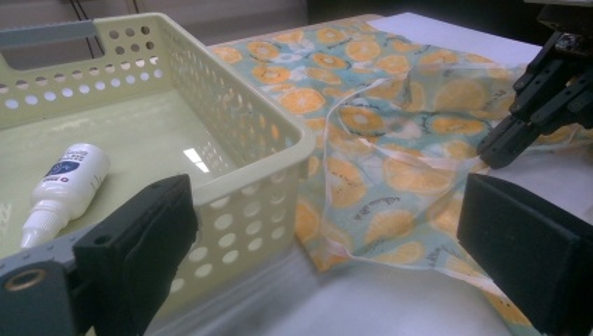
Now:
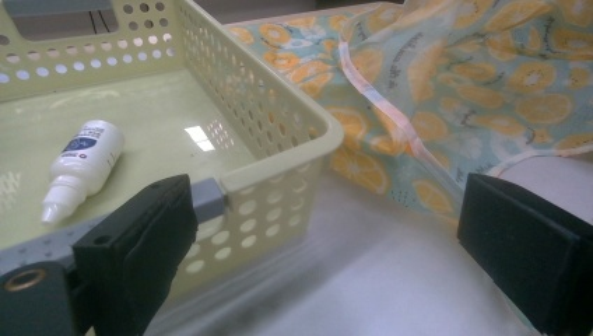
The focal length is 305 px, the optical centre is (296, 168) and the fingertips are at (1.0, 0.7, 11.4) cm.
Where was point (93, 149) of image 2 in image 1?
[76, 172]
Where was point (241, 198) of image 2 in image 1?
[214, 211]
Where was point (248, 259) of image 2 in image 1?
[231, 276]
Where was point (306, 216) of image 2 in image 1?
[290, 228]
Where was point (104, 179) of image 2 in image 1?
[87, 202]
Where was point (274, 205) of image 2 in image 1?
[253, 217]
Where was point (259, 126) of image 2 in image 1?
[241, 140]
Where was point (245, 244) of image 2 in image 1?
[226, 259]
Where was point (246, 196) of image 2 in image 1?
[220, 210]
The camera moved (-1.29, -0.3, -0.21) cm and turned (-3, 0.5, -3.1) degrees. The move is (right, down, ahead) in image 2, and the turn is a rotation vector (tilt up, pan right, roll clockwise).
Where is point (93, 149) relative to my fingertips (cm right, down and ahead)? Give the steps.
In image 1: (76, 172)
Lens distortion: small
With the camera's turn undone = (76, 172) rotated by (3, -0.5, 3.1) degrees = (72, 144)
Shift in x = 72 − 93 = -21 px
Pixels from centre = 72 − 296 = -224 px
Depth = (focal length × move right − pixels from centre × move ahead) / shift = (305 × (-1.29) − (-224) × (-0.21)) / (-21) = (-393.45 − 47.04) / (-21) = -440.49 / (-21) = 21.0 cm
Right of the camera ≈ -14.2 cm
Down from the camera ≈ -1.3 cm
Offset = (right, down, depth) − fingertips = (-14.2, -1.3, 21.0) − (1.0, 0.7, 11.4) = (-15.2, -2.0, 9.6) cm
Between the fingers? no
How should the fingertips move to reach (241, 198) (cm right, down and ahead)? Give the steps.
In image 1: (214, 211)
Lens distortion: small
With the camera's turn undone = (214, 211) rotated by (3, -0.5, 3.1) degrees = (210, 190)
Shift in x = 210 − 241 = -31 px
Pixels from centre = 210 − 296 = -86 px
Depth = (focal length × move right − pixels from centre × move ahead) / shift = (305 × (-1.29) − (-86) × (-0.21)) / (-31) = (-393.45 − 18.06) / (-31) = -411.51 / (-31) = 13.3 cm
Right of the camera = (x − centre x) × depth / focal length = (241 − 296) × 13.3 / 305 = -2.4 cm
Down from the camera = (y − centre y) × depth / focal length = (198 − 168) × 13.3 / 305 = 1.3 cm
Offset = (right, down, depth) − fingertips = (-2.4, 1.3, 13.3) − (1.0, 0.7, 11.4) = (-3.4, 0.6, 1.9) cm
Between the fingers? no
